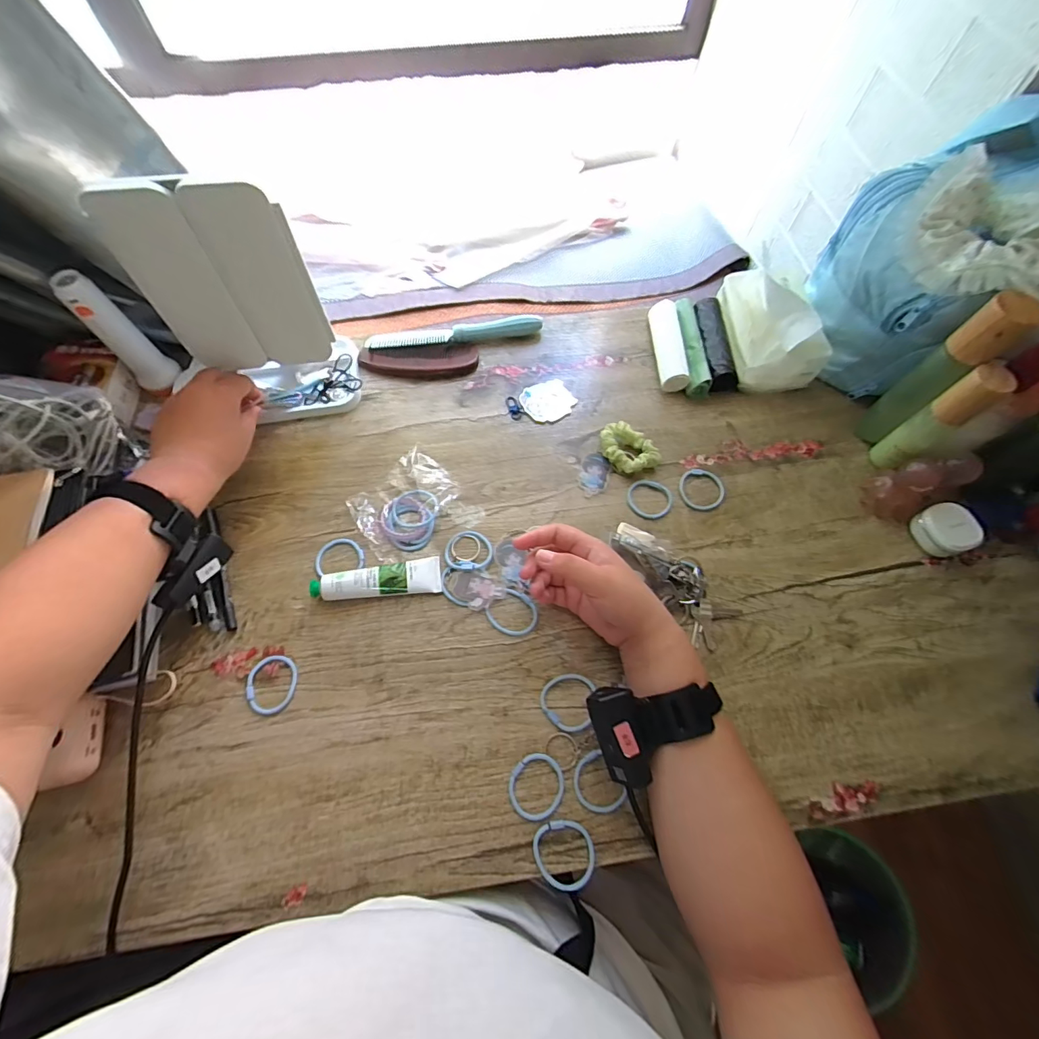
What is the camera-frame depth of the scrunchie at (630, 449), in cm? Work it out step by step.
Edge pixels: (608, 424), (647, 472)
Real size parallel to the image plane ≈ 7.0 cm
Size in the image = sqrt((647 - 608)^2 + (472 - 424)^2) = 62 px
Focal length ≈ 460 px
Distance from the camera = focal length * real size / size in the image = 460 * 7.0 / 62 = 51.9 cm
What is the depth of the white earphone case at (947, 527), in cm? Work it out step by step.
Edge pixels: (909, 530), (984, 530)
Real size parallel to the image plane ≈ 7.7 cm
Size in the image = 984 - 909 = 75 px
Distance from the camera = focal length * real size / size in the image = 460 * 7.7 / 75 = 47.2 cm
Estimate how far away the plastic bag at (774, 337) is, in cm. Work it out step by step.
Edge pixels: (756, 266), (787, 390)
Real size parallel to the image plane ≈ 15.2 cm
Size in the image = sqrt((787 - 756)^2 + (390 - 266)^2) = 128 px
Distance from the camera = focal length * real size / size in the image = 460 * 15.2 / 128 = 54.6 cm
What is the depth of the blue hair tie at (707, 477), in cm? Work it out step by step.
Edge pixels: (678, 490), (726, 490)
Real size parallel to the image plane ≈ 5.2 cm
Size in the image = 726 - 678 = 48 px
Distance from the camera = focal length * real size / size in the image = 460 * 5.2 / 48 = 49.8 cm
